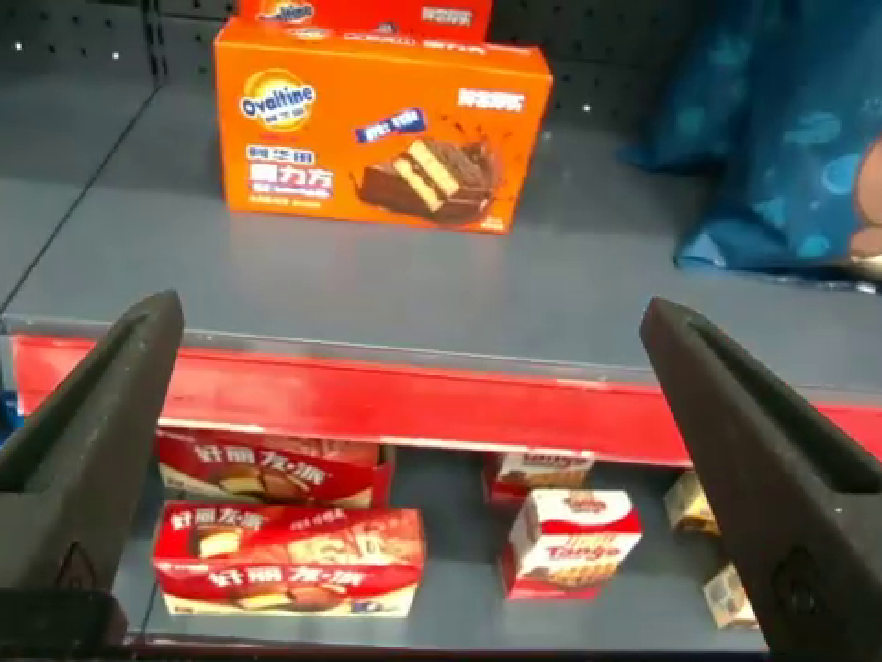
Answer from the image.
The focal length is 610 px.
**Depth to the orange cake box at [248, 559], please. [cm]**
51.6

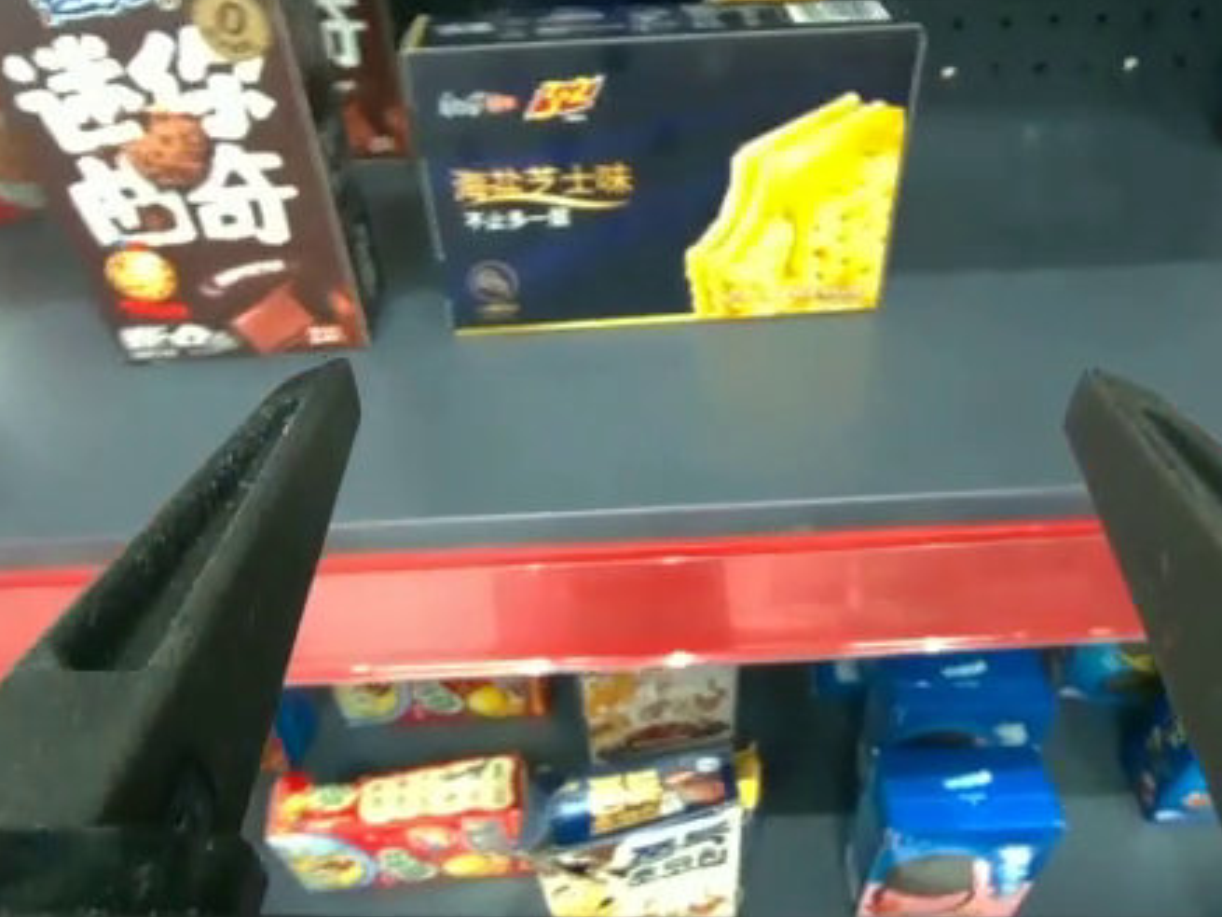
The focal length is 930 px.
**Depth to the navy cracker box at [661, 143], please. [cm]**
29.4

